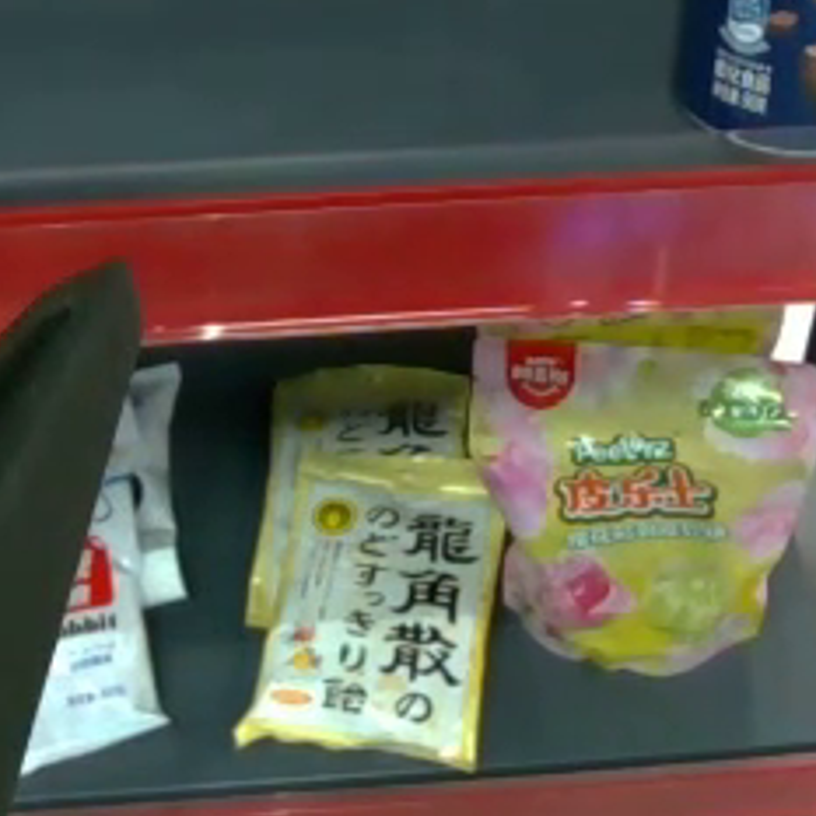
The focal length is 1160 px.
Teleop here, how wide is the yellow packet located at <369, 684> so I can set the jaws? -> 11.5cm
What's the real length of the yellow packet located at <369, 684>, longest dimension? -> 17.8cm
